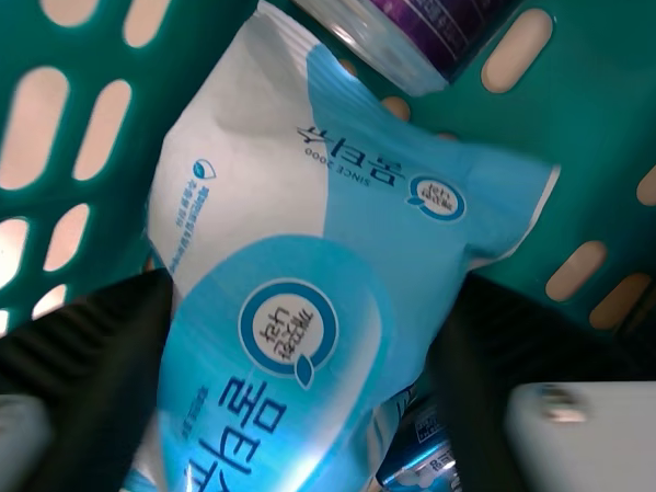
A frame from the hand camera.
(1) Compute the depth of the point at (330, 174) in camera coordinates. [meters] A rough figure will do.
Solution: Close to 0.09 m.
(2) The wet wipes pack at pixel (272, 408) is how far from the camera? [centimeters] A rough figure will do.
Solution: Roughly 9 cm from the viewpoint.
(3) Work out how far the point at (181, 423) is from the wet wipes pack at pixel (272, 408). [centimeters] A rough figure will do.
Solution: Straight line: 2 cm.
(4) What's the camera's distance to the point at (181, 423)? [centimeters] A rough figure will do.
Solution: Close to 10 cm.
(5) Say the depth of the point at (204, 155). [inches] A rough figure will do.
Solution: Estimated at 4 in.
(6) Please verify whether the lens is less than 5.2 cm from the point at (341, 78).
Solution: no
